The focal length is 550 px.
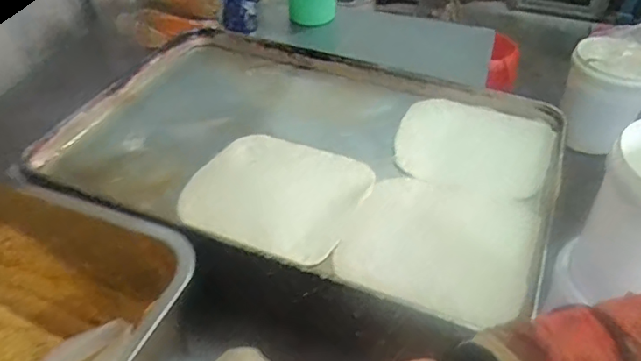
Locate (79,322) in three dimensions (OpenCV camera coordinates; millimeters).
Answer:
(-252, 149, 570)

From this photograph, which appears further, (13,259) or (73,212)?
(13,259)

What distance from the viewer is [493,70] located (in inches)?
83.56

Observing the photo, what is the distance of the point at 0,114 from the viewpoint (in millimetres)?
1003

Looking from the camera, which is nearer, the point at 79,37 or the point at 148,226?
the point at 148,226

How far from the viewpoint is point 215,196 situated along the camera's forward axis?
635 mm

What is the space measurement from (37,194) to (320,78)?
0.450m

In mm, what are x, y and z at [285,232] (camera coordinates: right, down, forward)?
(-38, 57, 594)

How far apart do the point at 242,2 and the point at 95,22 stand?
320 millimetres

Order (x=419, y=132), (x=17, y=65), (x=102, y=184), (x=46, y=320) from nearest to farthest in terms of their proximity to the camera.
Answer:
1. (x=46, y=320)
2. (x=102, y=184)
3. (x=419, y=132)
4. (x=17, y=65)

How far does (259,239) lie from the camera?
58.3cm

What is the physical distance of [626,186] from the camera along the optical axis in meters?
0.981

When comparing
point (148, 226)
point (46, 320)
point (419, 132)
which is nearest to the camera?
point (148, 226)

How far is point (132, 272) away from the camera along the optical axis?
21.50 inches

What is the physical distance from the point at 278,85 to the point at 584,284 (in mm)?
823

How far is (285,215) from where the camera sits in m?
0.608

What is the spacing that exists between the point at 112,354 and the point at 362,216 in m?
0.304

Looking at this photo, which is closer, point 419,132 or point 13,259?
point 13,259

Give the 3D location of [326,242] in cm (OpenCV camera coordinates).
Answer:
(0.6, 6.6, 58.6)

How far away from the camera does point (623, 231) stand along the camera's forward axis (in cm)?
105.9

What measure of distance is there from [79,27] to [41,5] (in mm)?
77

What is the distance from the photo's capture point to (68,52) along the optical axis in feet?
3.570

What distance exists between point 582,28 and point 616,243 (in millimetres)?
1775
